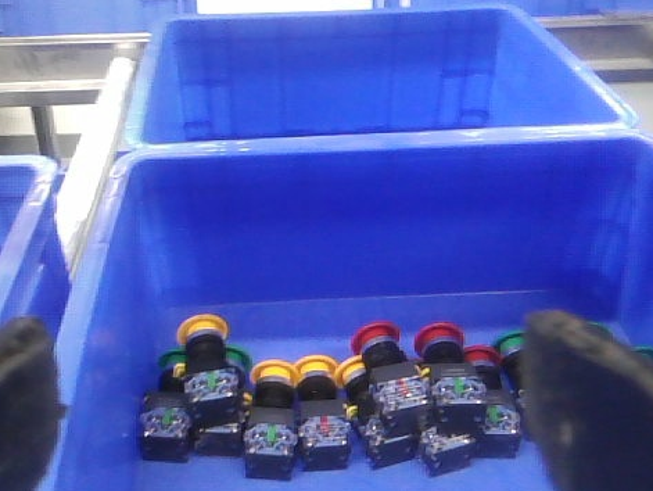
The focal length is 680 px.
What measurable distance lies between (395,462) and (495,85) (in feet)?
1.680

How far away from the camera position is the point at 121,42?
3.714 feet

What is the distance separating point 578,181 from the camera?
570mm

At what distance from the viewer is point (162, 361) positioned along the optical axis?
52.1cm

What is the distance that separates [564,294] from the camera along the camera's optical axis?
636 mm

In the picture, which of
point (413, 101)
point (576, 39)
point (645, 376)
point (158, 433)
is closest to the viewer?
point (645, 376)

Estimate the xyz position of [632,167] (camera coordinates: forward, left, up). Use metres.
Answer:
(0.557, -0.243, 0.063)

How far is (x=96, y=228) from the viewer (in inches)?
17.30

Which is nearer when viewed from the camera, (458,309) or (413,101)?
(458,309)

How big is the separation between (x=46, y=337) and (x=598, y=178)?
549 mm

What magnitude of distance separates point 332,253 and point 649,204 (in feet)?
0.831

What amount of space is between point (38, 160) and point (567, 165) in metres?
0.418

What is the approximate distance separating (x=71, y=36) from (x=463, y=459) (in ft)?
3.225

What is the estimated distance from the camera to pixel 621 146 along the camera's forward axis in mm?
550

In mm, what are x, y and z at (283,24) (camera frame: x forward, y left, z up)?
(786, 50, 261)

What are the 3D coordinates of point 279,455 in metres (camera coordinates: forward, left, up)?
(0.470, 0.032, -0.141)

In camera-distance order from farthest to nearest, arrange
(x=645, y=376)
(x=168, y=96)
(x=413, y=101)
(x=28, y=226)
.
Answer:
(x=413, y=101) > (x=168, y=96) > (x=28, y=226) > (x=645, y=376)

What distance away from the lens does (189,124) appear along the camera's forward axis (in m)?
0.845

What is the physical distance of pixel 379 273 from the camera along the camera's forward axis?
0.609 meters

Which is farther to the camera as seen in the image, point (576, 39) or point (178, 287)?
point (576, 39)

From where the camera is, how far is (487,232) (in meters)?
0.593

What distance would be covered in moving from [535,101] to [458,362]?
35.3 cm
